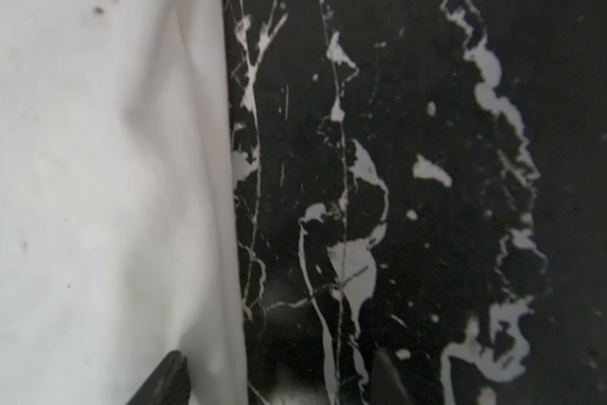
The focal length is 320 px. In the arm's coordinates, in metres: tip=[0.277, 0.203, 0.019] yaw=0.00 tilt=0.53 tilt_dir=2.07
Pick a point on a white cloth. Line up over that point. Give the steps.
White cloth: at (37, 250)
Spot straight below the gripper: (290, 350)
Gap right in the image ~ -0.076 m
Gap up in the image ~ 0.030 m
Image right, in the arm's axes = (cos(yaw), sin(yaw)) = (cos(0.00), sin(0.00)) = (1.000, 0.000)
Image up, in the arm's axes = (-sin(yaw), cos(yaw)) = (0.000, 1.000)
Move = gap right * image right + gap up * image up = -0.076 * (1.000, 0.000) + 0.030 * (0.000, 1.000) = (-0.076, 0.030) m
New position = tip + move = (0.277, 0.203) + (-0.076, 0.030) = (0.201, 0.233) m
Length of the move = sqrt((-0.076)**2 + 0.030**2) = 0.082 m
Lined up before moving (within 0.02 m)? 0.082 >= 0.02, so no
